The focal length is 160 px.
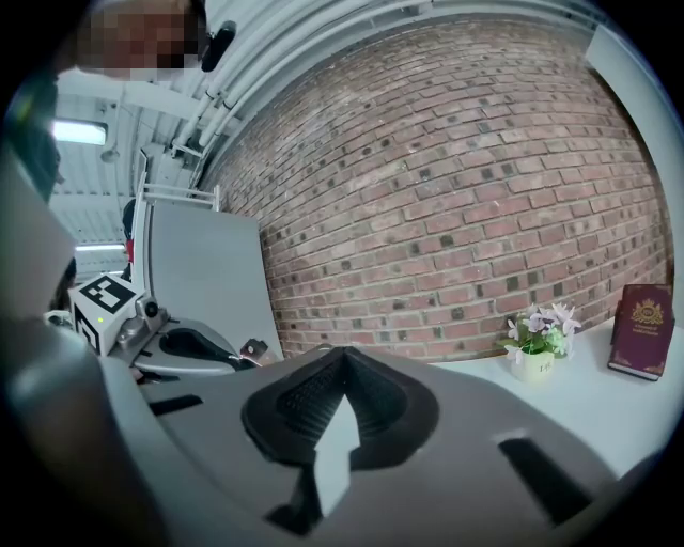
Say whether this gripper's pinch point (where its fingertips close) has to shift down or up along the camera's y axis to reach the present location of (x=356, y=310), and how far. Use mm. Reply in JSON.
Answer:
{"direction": "down", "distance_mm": 111}

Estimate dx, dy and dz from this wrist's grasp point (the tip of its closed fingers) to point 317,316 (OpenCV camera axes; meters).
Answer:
(-0.117, 0.167, 0.600)

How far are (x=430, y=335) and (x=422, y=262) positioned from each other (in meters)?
0.253

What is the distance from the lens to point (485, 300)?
402mm

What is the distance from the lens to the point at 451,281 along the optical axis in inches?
17.83

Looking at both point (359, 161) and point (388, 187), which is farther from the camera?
point (359, 161)

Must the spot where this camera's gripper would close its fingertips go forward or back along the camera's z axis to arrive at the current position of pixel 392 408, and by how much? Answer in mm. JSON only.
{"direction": "back", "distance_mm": 54}

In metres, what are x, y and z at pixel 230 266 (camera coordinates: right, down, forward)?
(-0.495, -0.008, 0.610)

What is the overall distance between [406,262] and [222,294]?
28.02 inches

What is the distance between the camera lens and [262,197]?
854 mm

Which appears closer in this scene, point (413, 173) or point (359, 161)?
point (413, 173)

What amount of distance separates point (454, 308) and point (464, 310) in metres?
0.032

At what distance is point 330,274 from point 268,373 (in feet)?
1.970

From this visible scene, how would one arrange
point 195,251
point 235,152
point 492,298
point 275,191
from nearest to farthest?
point 492,298 → point 195,251 → point 275,191 → point 235,152

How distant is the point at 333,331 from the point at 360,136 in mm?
837

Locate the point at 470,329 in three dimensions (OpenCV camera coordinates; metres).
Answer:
(0.405, 0.198, 0.425)

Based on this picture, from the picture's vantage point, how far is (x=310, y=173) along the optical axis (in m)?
0.680

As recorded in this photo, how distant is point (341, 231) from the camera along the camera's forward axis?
62.3 cm

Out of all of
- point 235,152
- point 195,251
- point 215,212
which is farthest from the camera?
point 235,152

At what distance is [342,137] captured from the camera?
590 millimetres

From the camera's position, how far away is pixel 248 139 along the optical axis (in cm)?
95.4

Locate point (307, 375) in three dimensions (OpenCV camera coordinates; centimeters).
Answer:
(-1.7, 4.8, 6.4)

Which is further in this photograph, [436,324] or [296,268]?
[296,268]

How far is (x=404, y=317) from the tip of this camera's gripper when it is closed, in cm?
48.8

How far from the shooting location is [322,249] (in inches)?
26.50

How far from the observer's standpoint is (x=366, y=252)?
1.915ft

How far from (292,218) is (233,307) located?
48.3 cm
